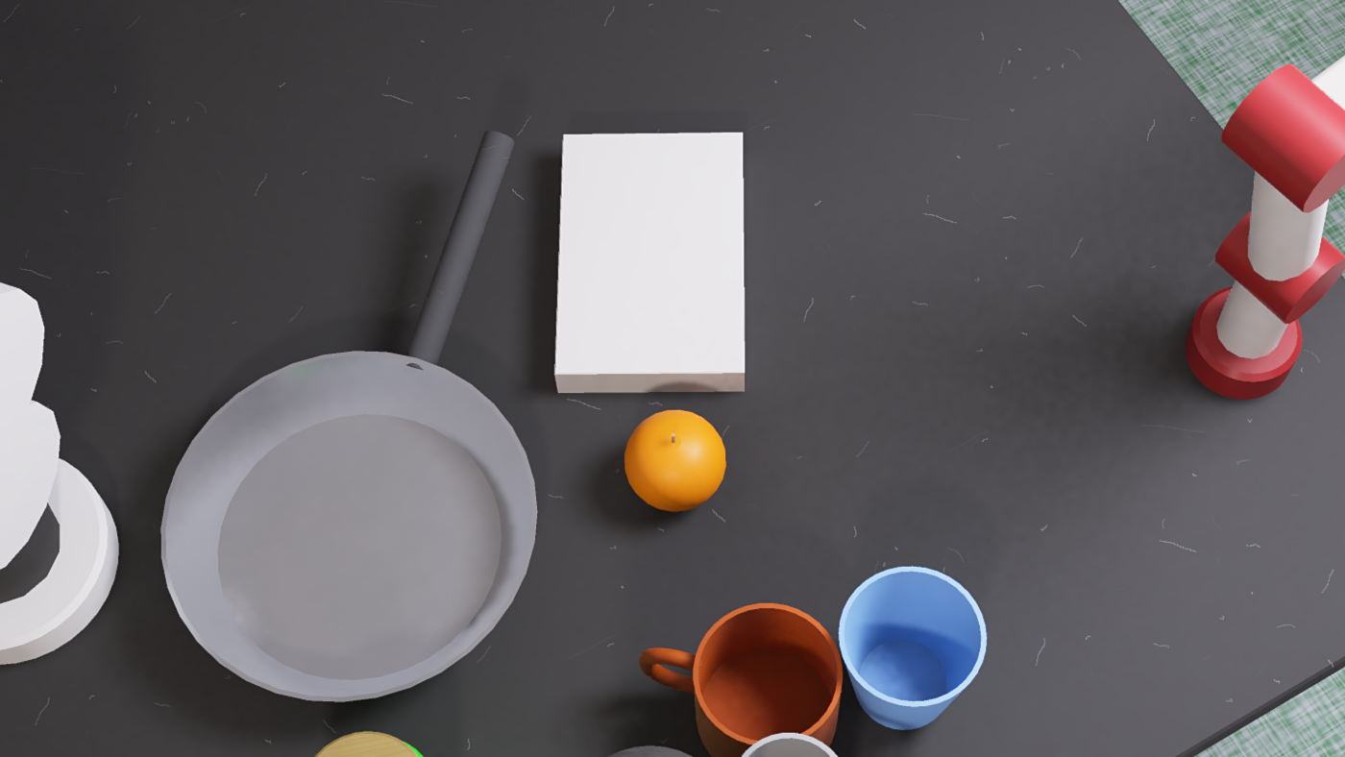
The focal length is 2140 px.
Q1. what depth is the box @ x=650, y=263 at
Roughly is fine. Write numbers in words.
A1. one hundred forty-five centimetres

Q2. Distance of the pan @ x=356, y=506 from the lens? Roughly is fine. Write numbers in words.
A2. one hundred forty-one centimetres

Q3. Tell me how far it is between the cup @ x=911, y=645 and the box @ x=650, y=263. Roughly is fine. Write numbers in words.
A3. thirty-one centimetres

